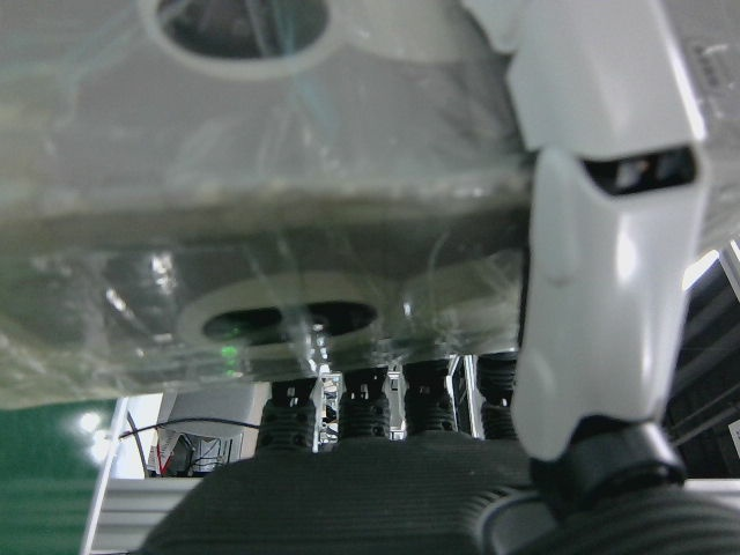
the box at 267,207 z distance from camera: 9 cm
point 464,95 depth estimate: 10 cm
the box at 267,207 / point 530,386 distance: 5 cm
